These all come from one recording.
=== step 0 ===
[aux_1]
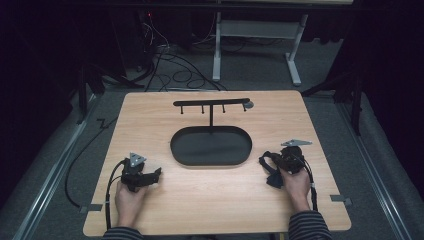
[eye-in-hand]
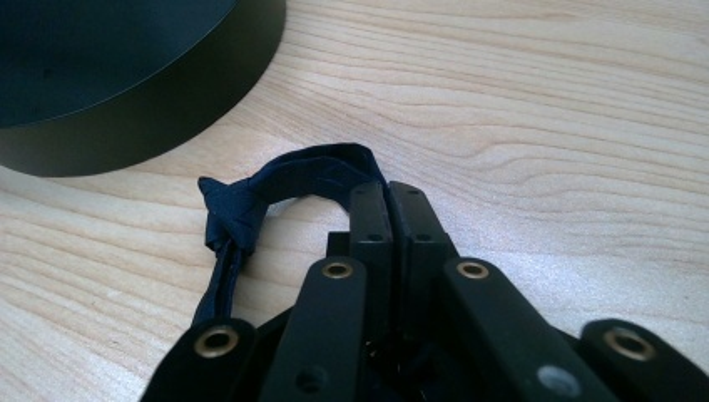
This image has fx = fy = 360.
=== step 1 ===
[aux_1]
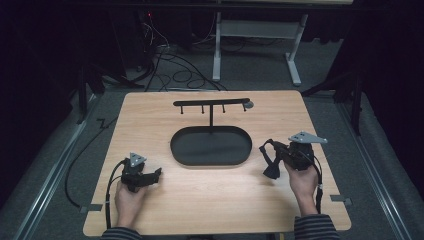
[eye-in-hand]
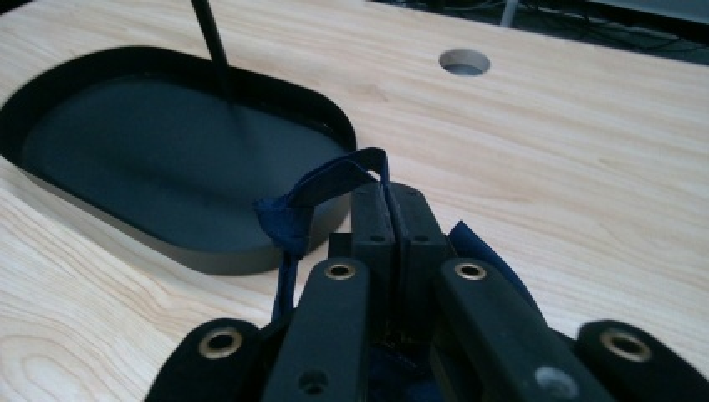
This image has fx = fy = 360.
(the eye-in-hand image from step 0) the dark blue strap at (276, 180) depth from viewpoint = 9.6cm.
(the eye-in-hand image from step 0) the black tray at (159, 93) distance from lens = 11.4cm.
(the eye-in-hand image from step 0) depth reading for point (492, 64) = 13.9cm.
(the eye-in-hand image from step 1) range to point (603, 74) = 33.7cm.
